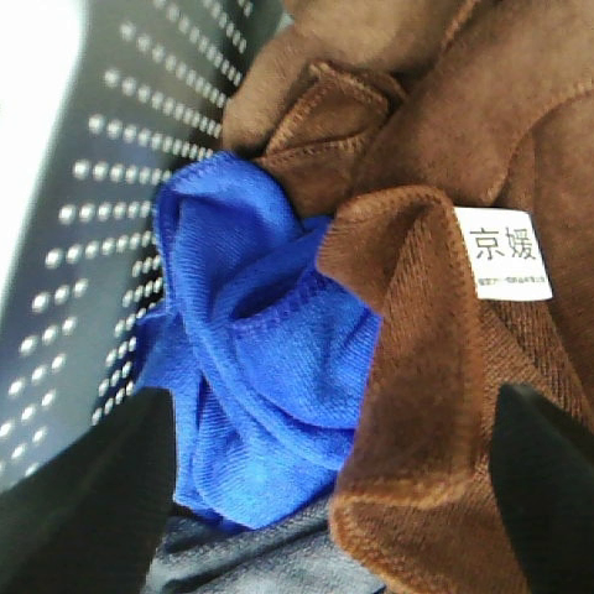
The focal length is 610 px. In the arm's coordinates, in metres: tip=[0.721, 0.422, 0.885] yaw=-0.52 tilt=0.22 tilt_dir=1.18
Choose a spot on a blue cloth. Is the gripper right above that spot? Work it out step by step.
Blue cloth: at (260, 322)
Where the gripper would land: (333, 339)
Offset right in the picture ≈ -0.021 m
Offset up in the picture ≈ 0.008 m
Picture right, in the arm's axes = (cos(yaw), sin(yaw)) = (cos(-0.52), sin(-0.52)) = (0.868, -0.497)
Picture up, in the arm's axes = (-sin(yaw), cos(yaw)) = (0.497, 0.868)
Move = offset right × picture right + offset up × picture up = -0.021 × (0.868, -0.497) + 0.008 × (0.497, 0.868) = (-0.014, 0.017) m
Goal = tip + move = (0.721, 0.422) + (-0.014, 0.017) = (0.707, 0.439) m
Length of the move = √((-0.014)² + 0.017²) = 0.022 m
Lined up (within 0.02 m)? 0.022 ≥ 0.02, so no
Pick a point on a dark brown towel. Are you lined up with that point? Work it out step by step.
Dark brown towel: at (545, 137)
Where the gripper would land: (333, 339)
Offset right in the picture ≈ 0.062 m
Offset up in the picture ≈ 0.062 m
Picture right, in the arm's axes = (cos(yaw), sin(yaw)) = (cos(-0.52), sin(-0.52)) = (0.868, -0.497)
Picture up, in the arm's axes = (-sin(yaw), cos(yaw)) = (0.497, 0.868)
Move = offset right × picture right + offset up × picture up = 0.062 × (0.868, -0.497) + 0.062 × (0.497, 0.868) = (0.085, 0.023) m
Goal = tip + move = (0.721, 0.422) + (0.085, 0.023) = (0.806, 0.445) m
Length of the move = √(0.085² + 0.023²) = 0.088 m
Lined up (within 0.02 m)? 0.088 ≥ 0.02, so no
